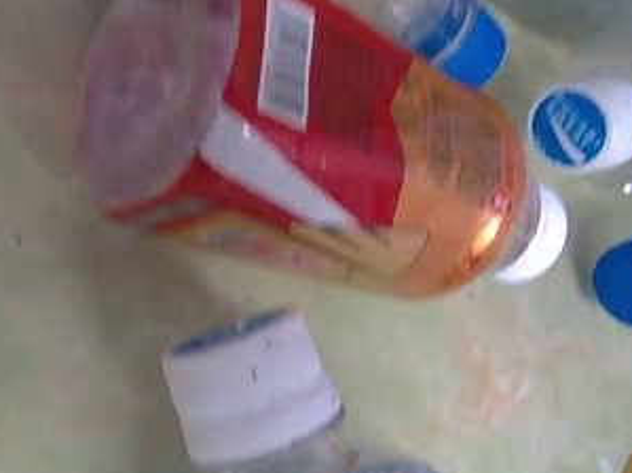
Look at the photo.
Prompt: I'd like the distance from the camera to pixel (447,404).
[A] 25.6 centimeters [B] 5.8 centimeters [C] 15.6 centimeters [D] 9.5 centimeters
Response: A

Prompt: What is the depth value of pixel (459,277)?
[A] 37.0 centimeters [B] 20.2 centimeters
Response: B

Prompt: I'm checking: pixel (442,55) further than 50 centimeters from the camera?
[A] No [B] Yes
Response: A

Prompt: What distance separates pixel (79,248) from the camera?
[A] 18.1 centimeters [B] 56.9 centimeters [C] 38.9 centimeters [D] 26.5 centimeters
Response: A

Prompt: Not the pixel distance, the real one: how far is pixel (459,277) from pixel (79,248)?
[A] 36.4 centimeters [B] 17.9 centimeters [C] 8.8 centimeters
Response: C

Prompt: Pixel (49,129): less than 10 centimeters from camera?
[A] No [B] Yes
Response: A

